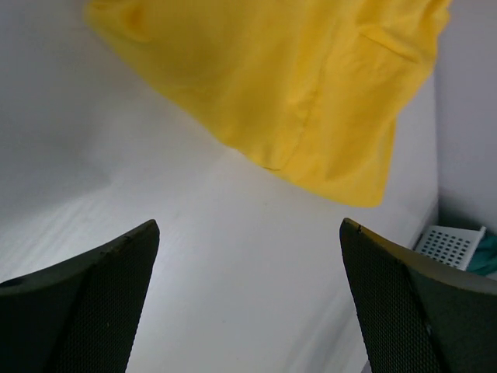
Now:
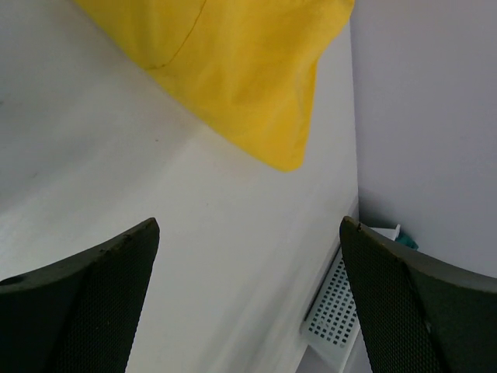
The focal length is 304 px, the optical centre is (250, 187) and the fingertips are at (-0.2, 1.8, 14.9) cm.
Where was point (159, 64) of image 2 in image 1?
[275, 170]
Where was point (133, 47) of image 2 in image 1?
[258, 162]
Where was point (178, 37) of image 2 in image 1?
[289, 153]
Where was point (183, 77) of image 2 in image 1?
[291, 173]
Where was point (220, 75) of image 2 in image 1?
[318, 166]
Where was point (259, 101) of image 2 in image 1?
[348, 171]
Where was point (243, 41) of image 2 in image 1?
[335, 127]
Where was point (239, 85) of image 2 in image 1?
[332, 163]
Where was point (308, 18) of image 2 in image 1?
[392, 91]
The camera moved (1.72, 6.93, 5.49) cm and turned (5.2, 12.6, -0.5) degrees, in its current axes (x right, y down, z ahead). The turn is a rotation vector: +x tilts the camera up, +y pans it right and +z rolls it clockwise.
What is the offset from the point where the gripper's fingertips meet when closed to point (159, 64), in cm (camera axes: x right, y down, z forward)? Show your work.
In image 1: (275, 170)
Lens distortion: small
Corrected for the turn = (275, 170) rotated by (-5.2, -12.6, 0.5) degrees = (208, 198)
Shift in y = 198 - 64 = 134 px
Pixels from centre = 198 - 187 = 11 px
Depth = (focal length * move down - pixels from centre * move ahead) / shift = (304 * 6.93 - 11 * 5.49) / 134 = (2106.72 - 60.39) / 134 = 2046.33 / 134 = 15.3 cm
Right of the camera = (x - centre x) * depth / focal length = (159 - 250) * 15.3 / 304 = -4.6 cm
Down from the camera = (y - centre y) * depth / focal length = (64 - 187) * 15.3 / 304 = -6.2 cm
Offset = (right, down, depth) - fingertips = (-4.6, -6.2, 15.3) - (-0.2, 1.8, 14.9) = (-4.4, -8.0, 0.4) cm
Between the fingers? no
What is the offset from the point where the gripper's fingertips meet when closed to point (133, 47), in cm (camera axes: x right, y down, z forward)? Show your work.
In image 1: (258, 162)
Lens distortion: small
Corrected for the turn = (258, 162) rotated by (-5.2, -12.6, 0.5) degrees = (191, 189)
Shift in y = 189 - 47 = 142 px
Pixels from centre = 189 - 187 = 2 px
Depth = (focal length * move down - pixels from centre * move ahead) / shift = (304 * 6.93 - 2 * 5.49) / 142 = (2106.72 - 10.98) / 142 = 2095.74 / 142 = 14.8 cm
Right of the camera = (x - centre x) * depth / focal length = (133 - 250) * 14.8 / 304 = -5.7 cm
Down from the camera = (y - centre y) * depth / focal length = (47 - 187) * 14.8 / 304 = -6.8 cm
Offset = (right, down, depth) - fingertips = (-5.7, -6.8, 14.8) - (-0.2, 1.8, 14.9) = (-5.5, -8.6, -0.1) cm
Between the fingers? no
